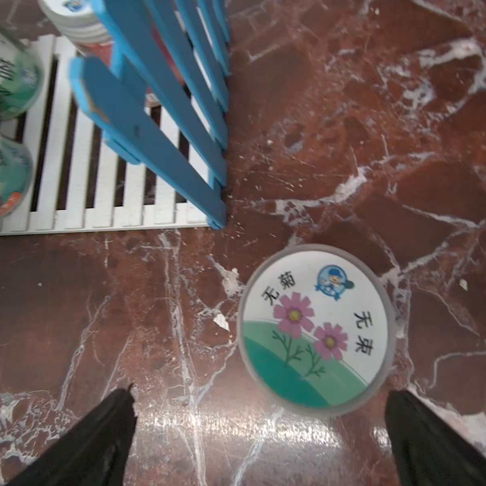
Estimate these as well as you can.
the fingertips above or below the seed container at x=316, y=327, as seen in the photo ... below
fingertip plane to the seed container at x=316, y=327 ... 5.0 centimetres
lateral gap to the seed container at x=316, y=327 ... right 2.9 centimetres
